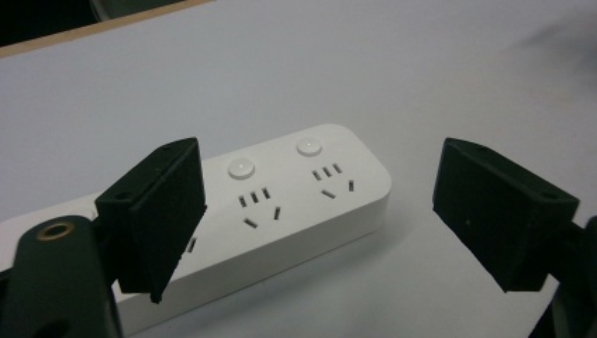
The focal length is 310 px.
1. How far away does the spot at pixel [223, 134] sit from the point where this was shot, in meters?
0.244
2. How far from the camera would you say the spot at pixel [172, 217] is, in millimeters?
82
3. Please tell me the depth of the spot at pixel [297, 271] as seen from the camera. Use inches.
6.4
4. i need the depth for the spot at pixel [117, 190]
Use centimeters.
7.2
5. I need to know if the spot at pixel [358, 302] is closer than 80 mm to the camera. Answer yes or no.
No
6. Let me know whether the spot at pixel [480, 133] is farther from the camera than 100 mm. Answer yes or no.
Yes
